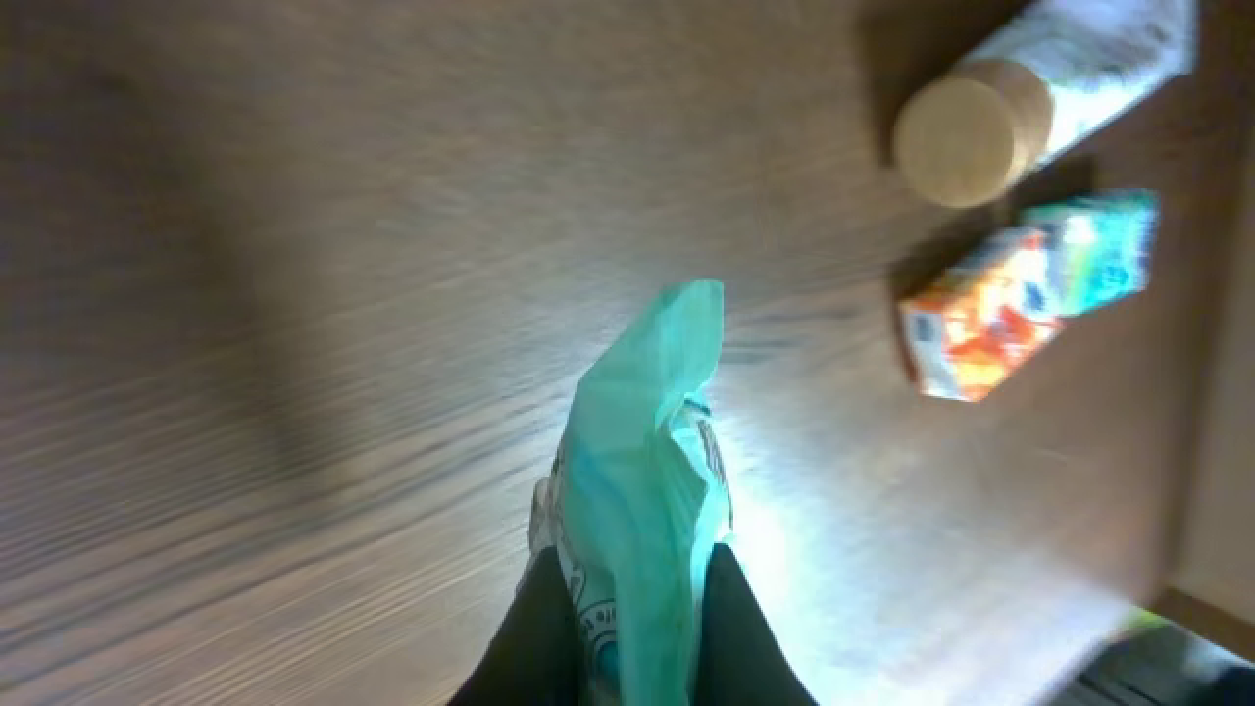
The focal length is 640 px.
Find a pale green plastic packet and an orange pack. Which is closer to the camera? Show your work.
Pale green plastic packet: pixel (638, 487), depth ≈ 8.0 cm
Orange pack: pixel (983, 320), depth ≈ 28.0 cm
Comparison: 8.0 < 28.0
Closer to the camera: pale green plastic packet
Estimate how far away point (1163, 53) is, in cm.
27.0
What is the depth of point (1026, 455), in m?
0.373
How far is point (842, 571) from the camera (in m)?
0.311
